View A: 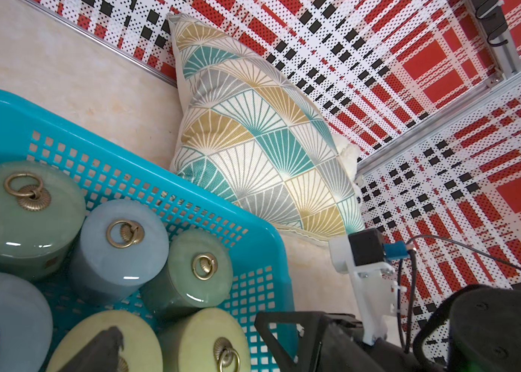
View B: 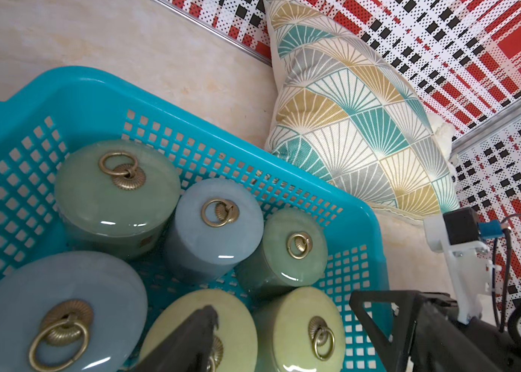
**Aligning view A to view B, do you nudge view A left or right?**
right

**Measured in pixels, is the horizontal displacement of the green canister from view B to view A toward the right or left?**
left

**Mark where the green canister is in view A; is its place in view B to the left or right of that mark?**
right

